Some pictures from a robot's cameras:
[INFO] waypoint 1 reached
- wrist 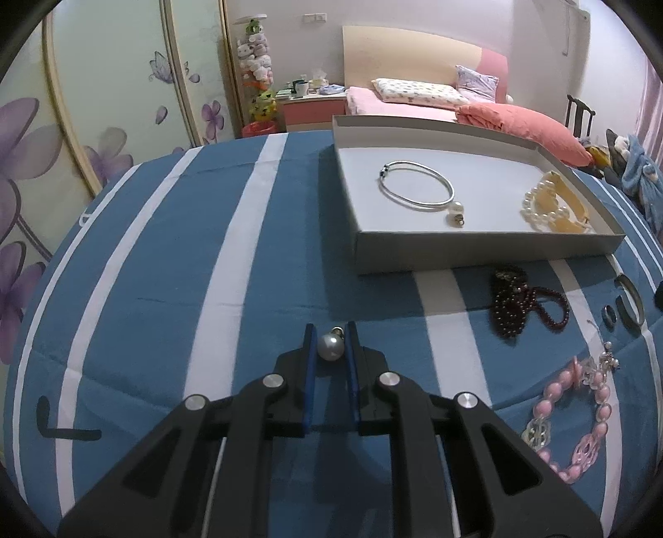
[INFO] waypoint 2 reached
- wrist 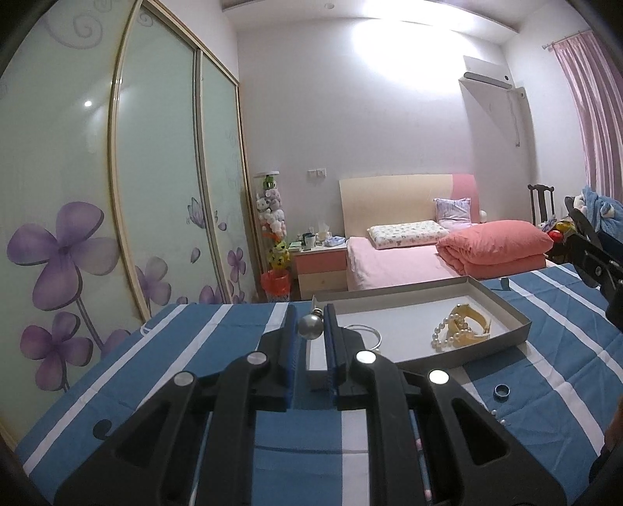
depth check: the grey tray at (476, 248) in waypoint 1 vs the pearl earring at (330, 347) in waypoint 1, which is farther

the grey tray

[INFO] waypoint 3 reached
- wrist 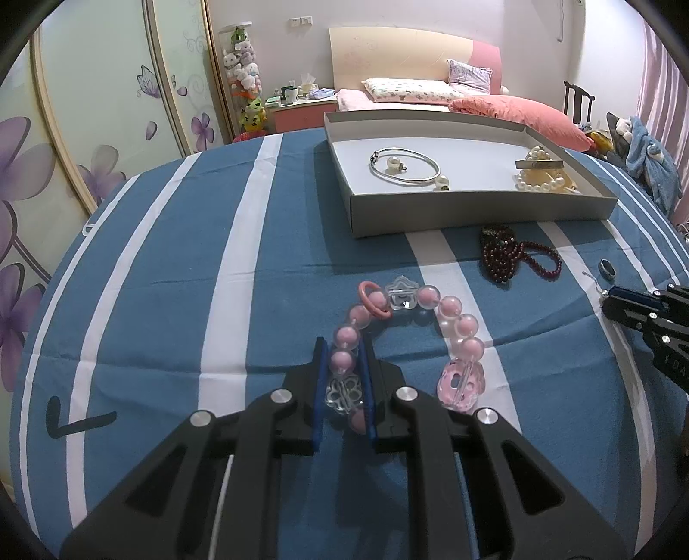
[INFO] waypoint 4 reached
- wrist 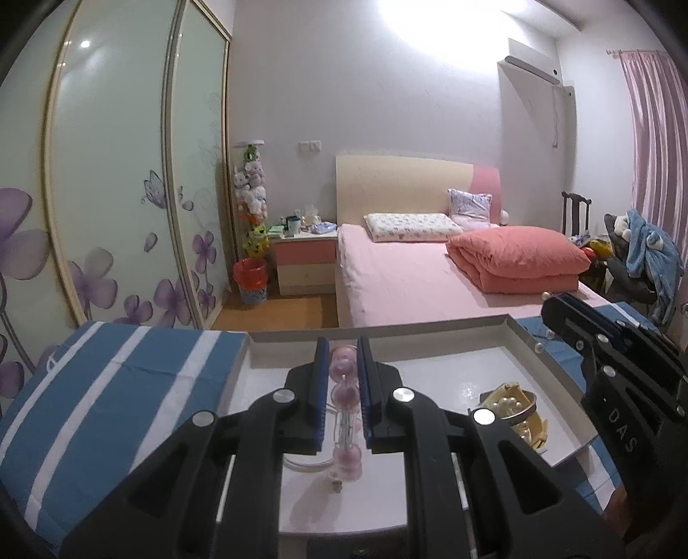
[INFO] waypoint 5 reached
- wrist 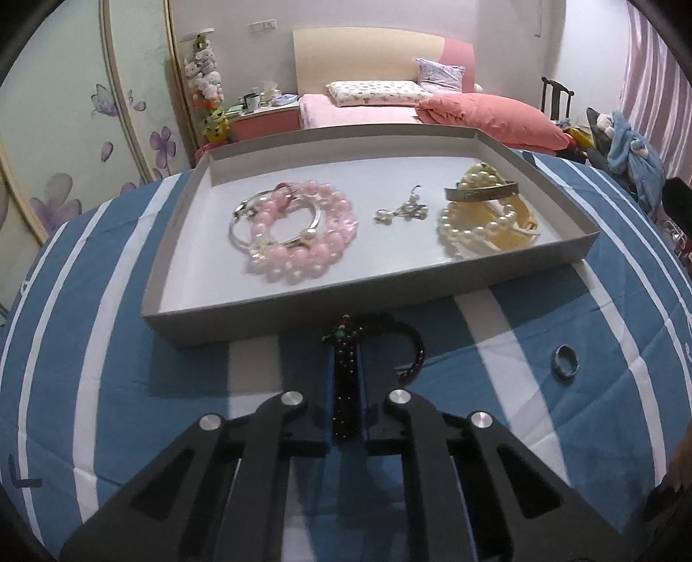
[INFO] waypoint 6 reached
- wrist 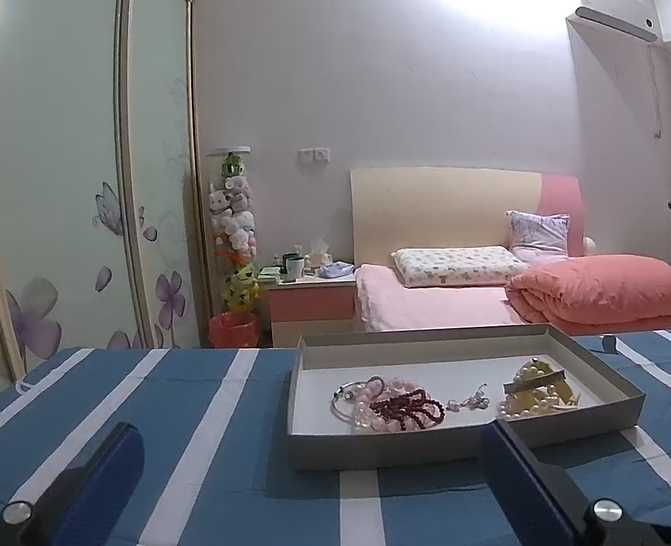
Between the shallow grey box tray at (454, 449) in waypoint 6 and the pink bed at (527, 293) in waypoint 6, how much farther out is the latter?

118.5 centimeters

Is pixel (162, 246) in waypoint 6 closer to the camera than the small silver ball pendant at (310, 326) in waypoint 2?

no

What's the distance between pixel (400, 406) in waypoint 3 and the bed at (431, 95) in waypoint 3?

187.4 centimeters

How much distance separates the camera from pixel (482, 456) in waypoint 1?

4.2 centimeters

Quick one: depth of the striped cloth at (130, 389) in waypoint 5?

10.8 centimeters

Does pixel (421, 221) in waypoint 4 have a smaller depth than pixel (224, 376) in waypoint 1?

no

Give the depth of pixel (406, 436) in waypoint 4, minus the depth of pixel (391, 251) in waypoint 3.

-10.6 centimeters

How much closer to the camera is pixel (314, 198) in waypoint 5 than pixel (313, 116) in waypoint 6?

200.8 centimeters

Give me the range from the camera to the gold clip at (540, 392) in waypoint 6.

32.5 centimeters

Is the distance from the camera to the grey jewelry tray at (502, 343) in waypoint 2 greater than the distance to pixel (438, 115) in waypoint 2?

no

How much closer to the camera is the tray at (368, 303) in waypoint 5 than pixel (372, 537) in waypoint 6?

8.5 centimeters

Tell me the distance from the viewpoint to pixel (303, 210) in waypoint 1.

19.5 centimeters

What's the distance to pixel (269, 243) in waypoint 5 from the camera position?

17.4 centimeters

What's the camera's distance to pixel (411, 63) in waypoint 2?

177.8 centimeters

